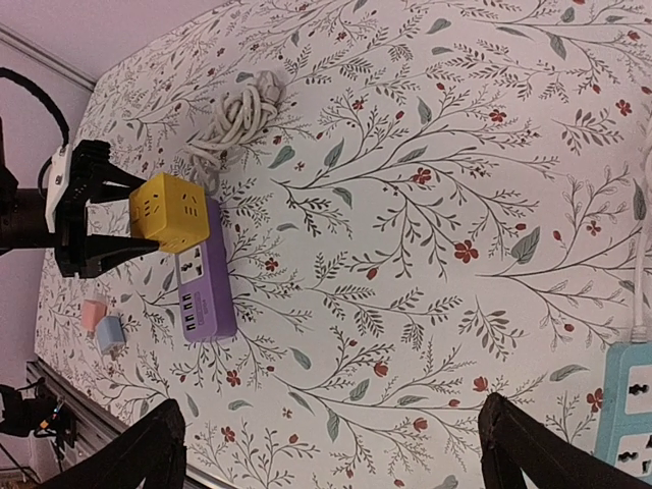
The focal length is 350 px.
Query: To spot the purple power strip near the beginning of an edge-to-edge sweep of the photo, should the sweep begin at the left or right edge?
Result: left
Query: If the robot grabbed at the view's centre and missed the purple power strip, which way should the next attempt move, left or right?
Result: left
